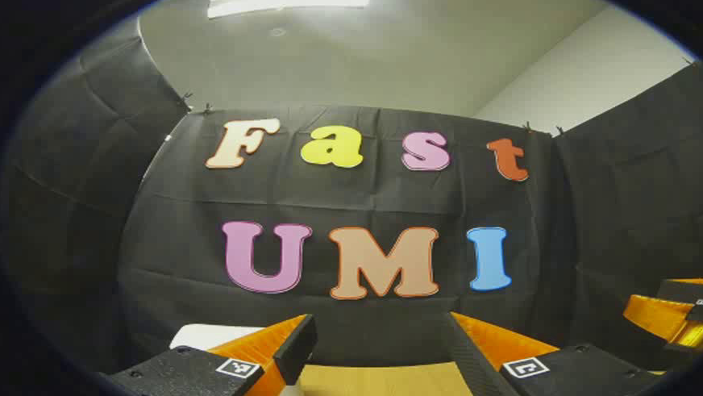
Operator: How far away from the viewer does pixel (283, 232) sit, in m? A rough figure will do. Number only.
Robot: 0.78
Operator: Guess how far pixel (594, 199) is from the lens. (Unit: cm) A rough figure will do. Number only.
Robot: 55
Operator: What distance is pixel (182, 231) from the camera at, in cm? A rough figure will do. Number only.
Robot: 77
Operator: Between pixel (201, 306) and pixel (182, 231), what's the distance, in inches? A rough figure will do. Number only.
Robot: 12
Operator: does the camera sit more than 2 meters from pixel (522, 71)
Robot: No
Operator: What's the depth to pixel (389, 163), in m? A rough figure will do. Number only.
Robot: 0.90
